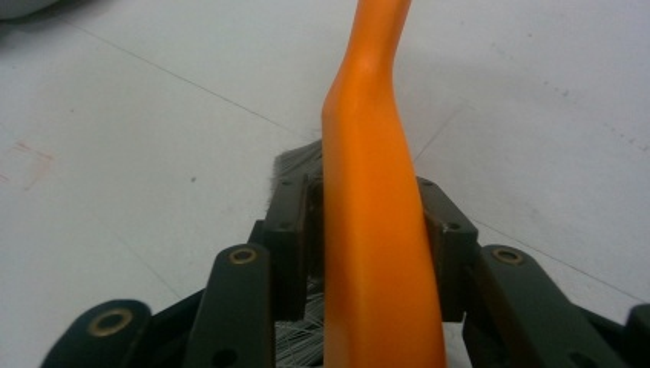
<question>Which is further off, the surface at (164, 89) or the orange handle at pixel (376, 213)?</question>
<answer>The surface at (164, 89)</answer>
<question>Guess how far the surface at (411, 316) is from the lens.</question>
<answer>~7 cm</answer>
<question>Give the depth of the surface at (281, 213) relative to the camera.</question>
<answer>~8 cm</answer>
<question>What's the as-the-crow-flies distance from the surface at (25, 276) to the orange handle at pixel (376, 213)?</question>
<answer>~19 cm</answer>
